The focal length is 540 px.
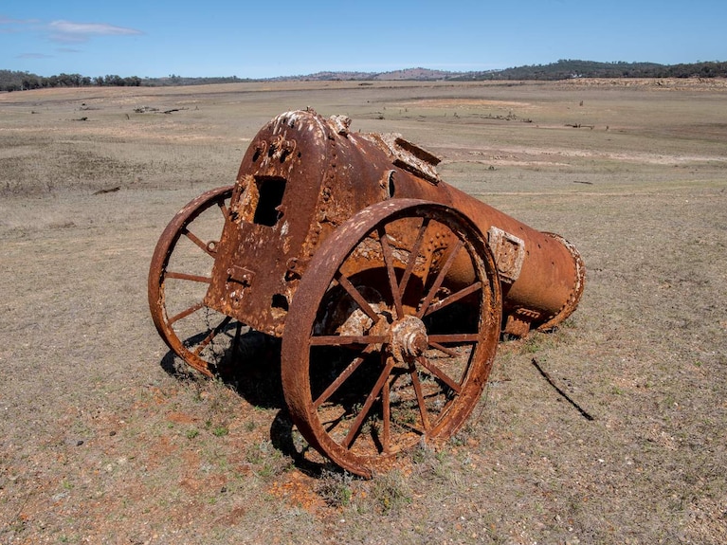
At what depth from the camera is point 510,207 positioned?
41.1ft

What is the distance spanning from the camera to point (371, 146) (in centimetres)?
421

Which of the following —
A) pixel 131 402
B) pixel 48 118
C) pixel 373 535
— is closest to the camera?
pixel 373 535

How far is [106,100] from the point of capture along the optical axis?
4900cm

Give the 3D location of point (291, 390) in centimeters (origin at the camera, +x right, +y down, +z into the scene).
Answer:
(-41, 66, 304)

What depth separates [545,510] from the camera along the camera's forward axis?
347cm

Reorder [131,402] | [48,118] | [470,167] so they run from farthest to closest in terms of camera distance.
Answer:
[48,118] > [470,167] > [131,402]

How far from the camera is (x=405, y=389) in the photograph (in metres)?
4.99

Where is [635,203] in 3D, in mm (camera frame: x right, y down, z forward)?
(6220, -1584, 12609)

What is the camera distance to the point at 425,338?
363cm

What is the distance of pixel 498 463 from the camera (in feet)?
12.9

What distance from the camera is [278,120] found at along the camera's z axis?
13.0ft

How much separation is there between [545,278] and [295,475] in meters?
3.12

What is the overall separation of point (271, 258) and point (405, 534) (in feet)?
6.36

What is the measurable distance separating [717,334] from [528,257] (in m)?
2.56

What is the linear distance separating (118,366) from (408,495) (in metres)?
3.36

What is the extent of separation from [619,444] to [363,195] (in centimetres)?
271

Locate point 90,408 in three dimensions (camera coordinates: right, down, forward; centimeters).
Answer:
(-237, 118, 462)

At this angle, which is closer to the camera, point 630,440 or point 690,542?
point 690,542

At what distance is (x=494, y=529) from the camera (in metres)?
3.30

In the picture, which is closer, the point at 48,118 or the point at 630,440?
the point at 630,440

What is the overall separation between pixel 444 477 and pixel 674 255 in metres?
6.67

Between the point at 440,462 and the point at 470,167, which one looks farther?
the point at 470,167
